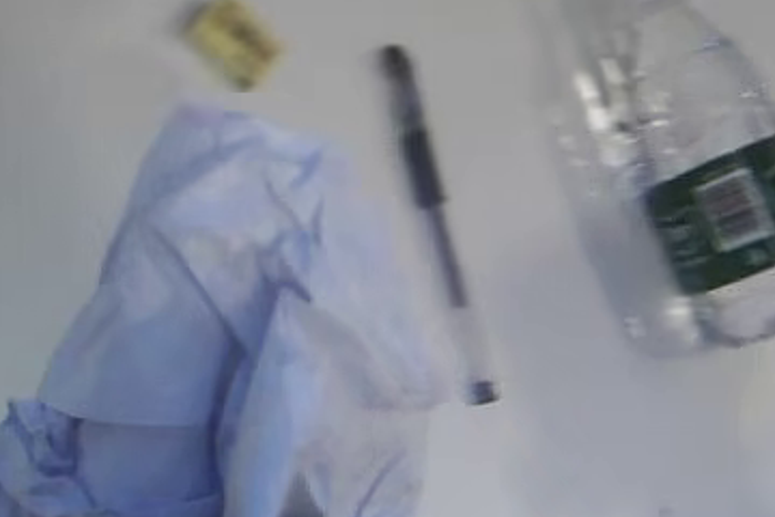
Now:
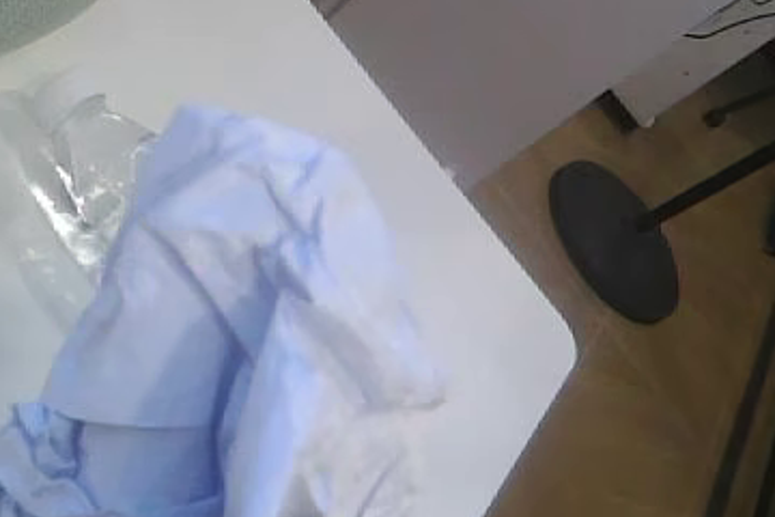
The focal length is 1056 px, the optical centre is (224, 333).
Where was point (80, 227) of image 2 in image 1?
[614, 126]
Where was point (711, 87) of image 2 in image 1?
out of view
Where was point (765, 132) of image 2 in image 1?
out of view
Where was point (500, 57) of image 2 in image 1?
out of view
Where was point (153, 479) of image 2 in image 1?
moved
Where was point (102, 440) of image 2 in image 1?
moved
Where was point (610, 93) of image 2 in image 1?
out of view
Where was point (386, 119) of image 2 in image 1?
out of view
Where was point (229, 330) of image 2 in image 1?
moved
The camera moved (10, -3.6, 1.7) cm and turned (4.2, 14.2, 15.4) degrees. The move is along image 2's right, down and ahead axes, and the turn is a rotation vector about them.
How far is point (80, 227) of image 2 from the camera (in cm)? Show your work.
Same point in image 1: (614, 126)
Lens distortion: small
Corrected for the turn = (614, 126) rotated by (-4.2, -14.2, -15.4) degrees = (283, 157)
Shift in x = 283 - 80 = 203 px
Pixels from centre = 283 - 224 = 59 px
Depth = (focal length × move right - pixels from centre × move ahead) / shift = (1056 × 10 - 59 × 1.7) / 203 = (10560 - 100.3) / 203 = 10459.7 / 203 = 51.5 cm
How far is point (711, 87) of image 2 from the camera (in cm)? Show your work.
Same point in image 1: out of view, so can't triangulate
Estimated depth ≈ 320.5 cm
